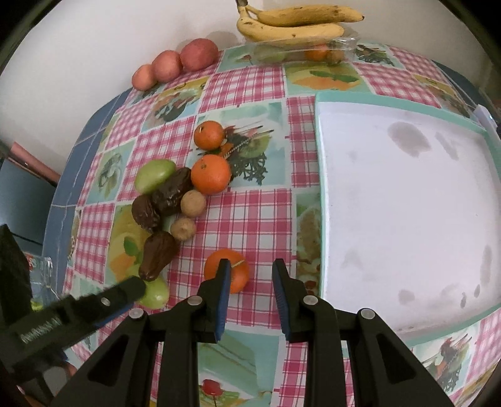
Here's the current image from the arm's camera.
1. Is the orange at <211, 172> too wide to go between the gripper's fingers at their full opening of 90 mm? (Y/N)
N
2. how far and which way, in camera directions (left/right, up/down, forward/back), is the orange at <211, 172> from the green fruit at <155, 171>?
right 68 mm, down 10 mm, back 21 mm
